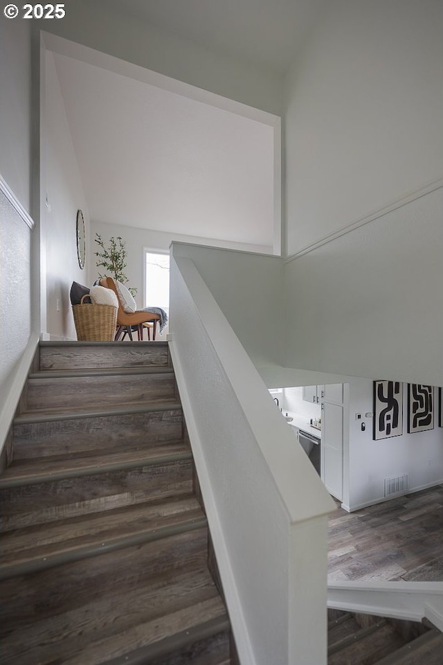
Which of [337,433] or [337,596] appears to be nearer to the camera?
[337,596]

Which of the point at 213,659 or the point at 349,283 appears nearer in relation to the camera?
the point at 213,659

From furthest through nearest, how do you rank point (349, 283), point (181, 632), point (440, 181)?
point (349, 283) > point (440, 181) > point (181, 632)

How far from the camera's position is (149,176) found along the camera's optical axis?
4.25 m

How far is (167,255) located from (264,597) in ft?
20.3

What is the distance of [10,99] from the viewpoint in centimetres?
160

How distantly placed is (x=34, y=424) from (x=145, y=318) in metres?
2.38

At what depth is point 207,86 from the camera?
2574mm

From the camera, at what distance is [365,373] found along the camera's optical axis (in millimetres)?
1938

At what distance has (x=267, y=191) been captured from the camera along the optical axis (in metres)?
4.65

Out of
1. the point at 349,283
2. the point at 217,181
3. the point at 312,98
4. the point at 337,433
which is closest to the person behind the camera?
the point at 349,283

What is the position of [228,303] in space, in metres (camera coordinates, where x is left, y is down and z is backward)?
(-0.06, -0.24, -2.59)

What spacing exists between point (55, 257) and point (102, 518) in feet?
7.46

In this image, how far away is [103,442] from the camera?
158cm

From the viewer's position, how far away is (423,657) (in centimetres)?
162

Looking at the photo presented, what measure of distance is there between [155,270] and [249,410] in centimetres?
566

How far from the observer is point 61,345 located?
6.55 ft

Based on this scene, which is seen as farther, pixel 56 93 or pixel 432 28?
pixel 56 93

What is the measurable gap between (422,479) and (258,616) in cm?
627

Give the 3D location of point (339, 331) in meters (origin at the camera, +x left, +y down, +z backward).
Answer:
(-0.81, -0.01, -2.15)

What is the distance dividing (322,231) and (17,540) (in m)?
2.46

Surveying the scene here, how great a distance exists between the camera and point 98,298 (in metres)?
2.77

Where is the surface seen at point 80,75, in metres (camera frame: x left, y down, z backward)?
(1.24, -2.25, -2.73)
